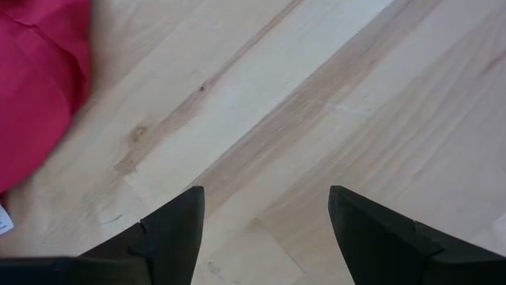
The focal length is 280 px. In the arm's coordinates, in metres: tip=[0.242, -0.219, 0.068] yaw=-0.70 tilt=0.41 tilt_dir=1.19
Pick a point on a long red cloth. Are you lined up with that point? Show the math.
Long red cloth: pixel (16, 89)
Spot straight below the gripper: (275, 185)
Gap right in the image ≈ -0.195 m
Gap up in the image ≈ 0.071 m
Image right, in the arm's axes = (cos(yaw), sin(yaw)) = (cos(-0.70), sin(-0.70)) = (0.765, -0.644)
Image up, in the arm's axes = (-sin(yaw), cos(yaw)) = (0.644, 0.765)
Move = gap right * image right + gap up * image up = -0.195 * (0.765, -0.644) + 0.071 * (0.644, 0.765) = (-0.103, 0.180) m
Goal = tip + move = (0.242, -0.219) + (-0.103, 0.180) = (0.139, -0.039) m
Length of the move = sqrt((-0.103)^2 + 0.180^2) = 0.207 m
Lined up (within 0.02 m)? 0.207 >= 0.02, so no
